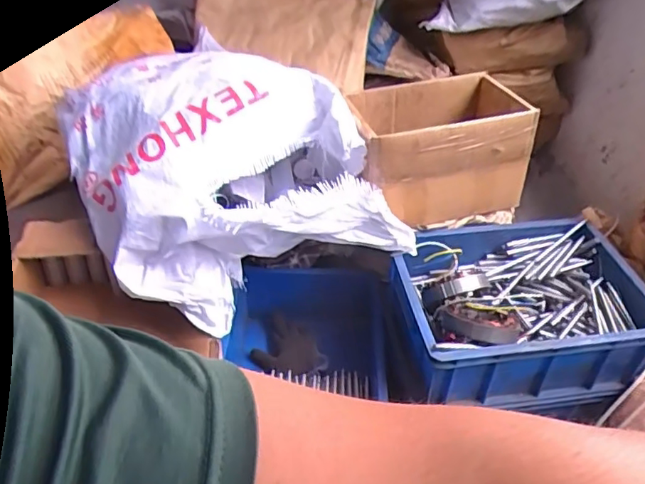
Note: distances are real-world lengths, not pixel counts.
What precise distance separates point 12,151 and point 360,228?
100.4 cm

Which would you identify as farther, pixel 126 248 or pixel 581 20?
pixel 581 20

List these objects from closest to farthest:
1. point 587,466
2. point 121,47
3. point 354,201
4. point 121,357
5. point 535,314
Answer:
point 587,466 < point 121,357 < point 354,201 < point 535,314 < point 121,47

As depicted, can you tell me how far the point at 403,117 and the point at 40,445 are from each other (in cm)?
106.2

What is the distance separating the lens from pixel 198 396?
0.22 m

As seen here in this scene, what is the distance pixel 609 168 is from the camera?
5.232 feet

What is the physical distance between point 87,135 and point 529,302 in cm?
89.2

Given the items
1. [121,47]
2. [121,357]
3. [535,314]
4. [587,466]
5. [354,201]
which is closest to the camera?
[587,466]

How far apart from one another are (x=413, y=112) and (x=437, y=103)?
0.169ft

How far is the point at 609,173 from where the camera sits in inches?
63.12

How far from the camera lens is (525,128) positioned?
0.99m

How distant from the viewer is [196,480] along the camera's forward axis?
197mm

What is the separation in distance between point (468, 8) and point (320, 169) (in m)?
0.66

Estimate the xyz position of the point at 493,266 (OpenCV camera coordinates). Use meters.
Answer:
(0.335, 0.048, 1.095)

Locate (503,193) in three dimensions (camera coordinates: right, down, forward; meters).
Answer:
(0.346, -0.093, 1.069)

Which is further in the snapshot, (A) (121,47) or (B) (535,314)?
(A) (121,47)

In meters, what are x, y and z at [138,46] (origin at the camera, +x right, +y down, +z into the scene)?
(-0.477, -0.506, 1.445)

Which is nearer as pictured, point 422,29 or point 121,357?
point 121,357

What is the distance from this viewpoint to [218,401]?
21.7cm

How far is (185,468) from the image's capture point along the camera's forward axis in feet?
0.65

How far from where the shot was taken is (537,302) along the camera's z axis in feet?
3.33

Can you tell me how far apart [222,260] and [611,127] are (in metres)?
1.18

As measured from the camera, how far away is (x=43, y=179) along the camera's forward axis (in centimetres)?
147.5
